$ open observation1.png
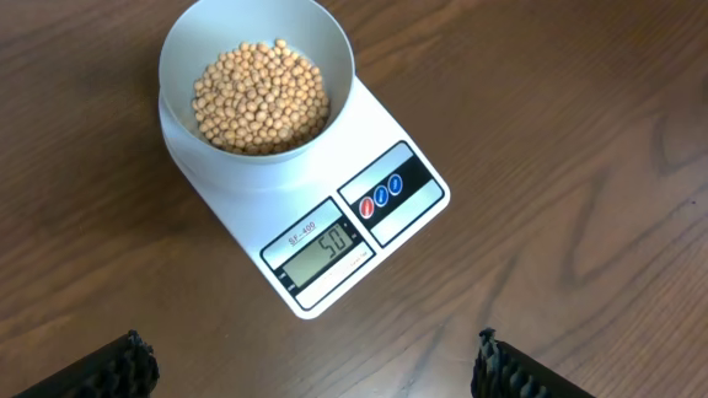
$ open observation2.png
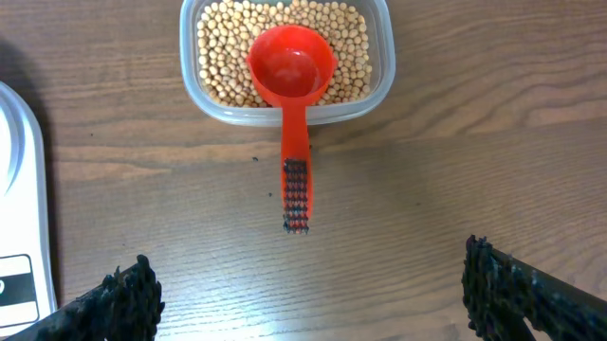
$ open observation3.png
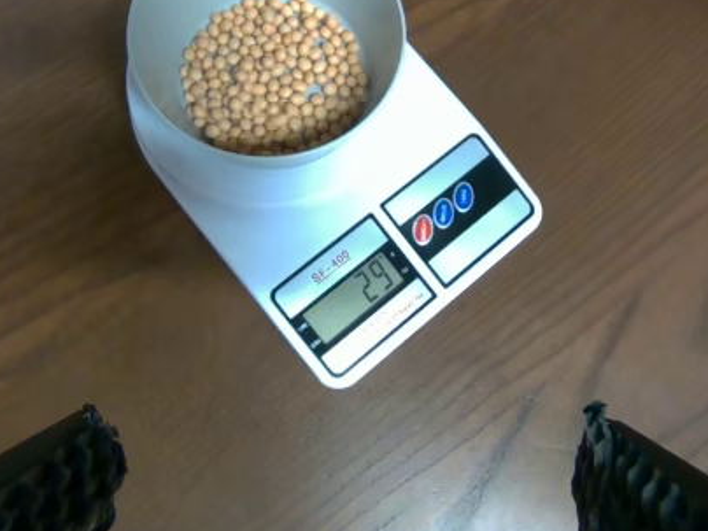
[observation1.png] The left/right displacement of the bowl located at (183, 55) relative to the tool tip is 8.7 cm to the left.
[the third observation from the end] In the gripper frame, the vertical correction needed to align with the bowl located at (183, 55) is 5.5 cm up.
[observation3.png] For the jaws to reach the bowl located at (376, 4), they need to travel 1.0 cm to the right, 5.8 cm up and 21.6 cm forward.
